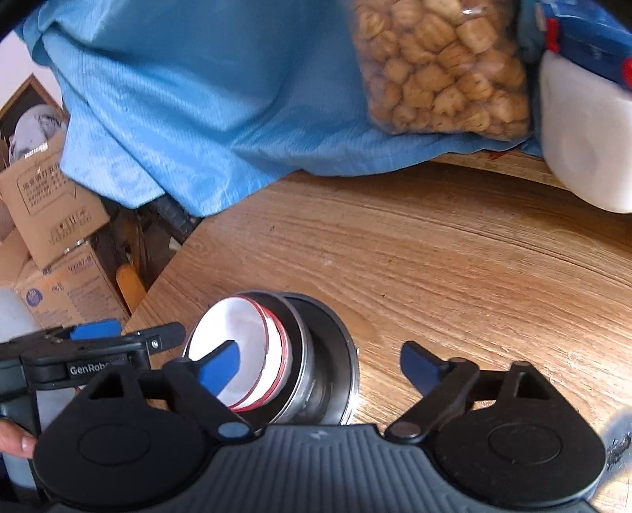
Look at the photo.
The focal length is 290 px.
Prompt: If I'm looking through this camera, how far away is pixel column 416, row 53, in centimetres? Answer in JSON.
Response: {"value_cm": 17}

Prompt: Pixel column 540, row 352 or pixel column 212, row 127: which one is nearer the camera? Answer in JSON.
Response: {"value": "pixel column 540, row 352"}

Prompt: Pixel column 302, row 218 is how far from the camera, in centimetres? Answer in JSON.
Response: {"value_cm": 36}

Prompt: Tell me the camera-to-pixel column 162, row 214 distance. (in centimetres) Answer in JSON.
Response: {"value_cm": 44}

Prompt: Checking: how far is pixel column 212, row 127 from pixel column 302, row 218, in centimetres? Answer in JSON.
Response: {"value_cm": 21}

